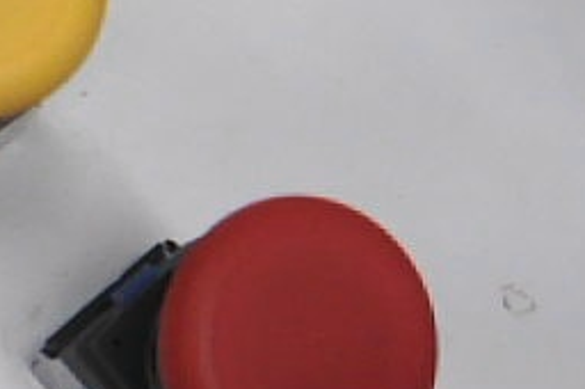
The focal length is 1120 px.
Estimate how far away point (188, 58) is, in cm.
22.8
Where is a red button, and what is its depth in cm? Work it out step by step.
Location: (293, 351)
Opposite edges: (158, 348), (435, 348)
Size in the image = 435 - 158 = 277 px
Real size ≈ 3.7 cm
Distance = focal length * real size / size in the image = 1120 * 3.7 / 277 = 15.0 cm
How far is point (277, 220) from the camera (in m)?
0.145
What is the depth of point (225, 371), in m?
0.136
